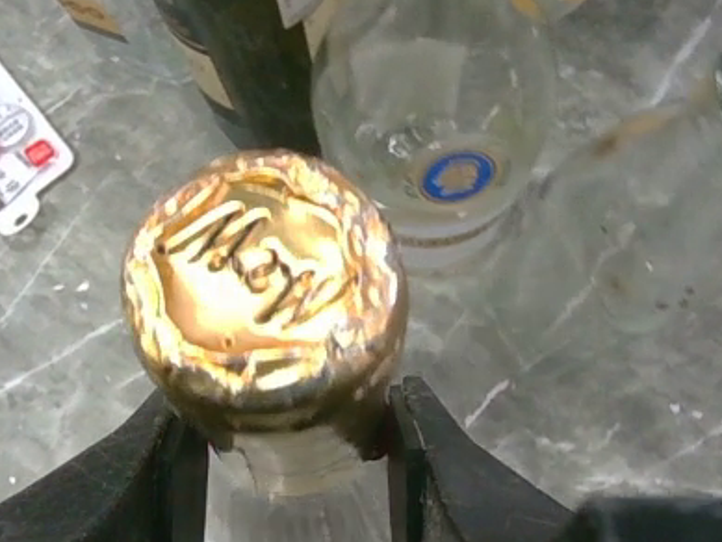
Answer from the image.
Q: what depth is pixel x=299, y=125 at
Give it in centimeters.
A: 36
Q: Where along the depth axis is pixel x=112, y=106, counting from the camera (centimeters)?
A: 44
Q: Depth check: is pixel x=520, y=400 in front of pixel x=175, y=468 from the camera's point of view? Yes or no?
A: No
Q: Distance of pixel x=721, y=106 from the lens (centimeters)?
A: 15
Q: Would you say pixel x=554, y=279 or pixel x=229, y=214 is farther from the camera?
A: pixel x=554, y=279
